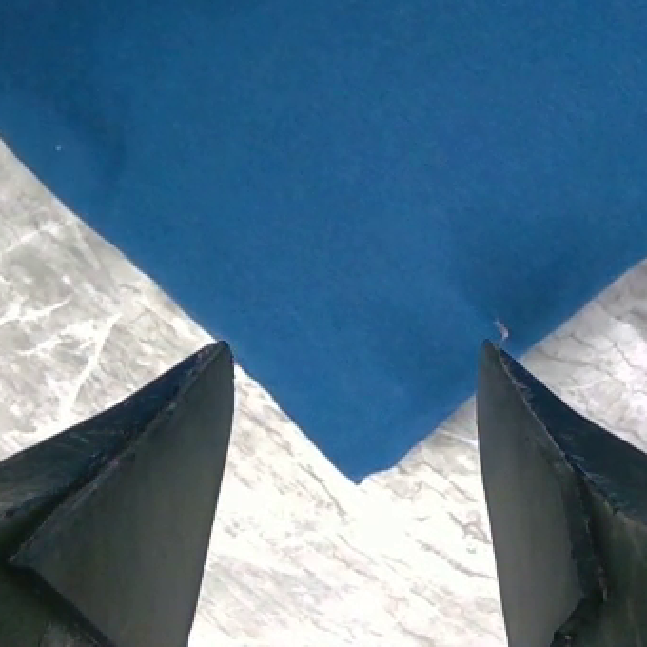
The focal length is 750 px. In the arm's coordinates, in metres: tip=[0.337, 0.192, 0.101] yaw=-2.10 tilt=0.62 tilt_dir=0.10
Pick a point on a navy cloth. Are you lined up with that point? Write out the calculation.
Navy cloth: pixel (383, 82)
Going straight down, the gripper lands at: (442, 266)
Offset right in the image ≈ -0.017 m
Offset up in the image ≈ 0.045 m
Image right, in the arm's axes = (cos(yaw), sin(yaw)) = (cos(-2.10), sin(-2.10)) = (-0.505, -0.863)
Image up, in the arm's axes = (-sin(yaw), cos(yaw)) = (0.863, -0.505)
Move = offset right × image right + offset up × image up = -0.017 × (-0.505, -0.863) + 0.045 × (0.863, -0.505) = (0.047, -0.008) m
New position = tip + move = (0.337, 0.192) + (0.047, -0.008) = (0.384, 0.184) m
Distance to move = √(0.047² + (-0.008)²) = 0.048 m
Lined up (within 0.02 m)? 0.048 ≥ 0.02, so no
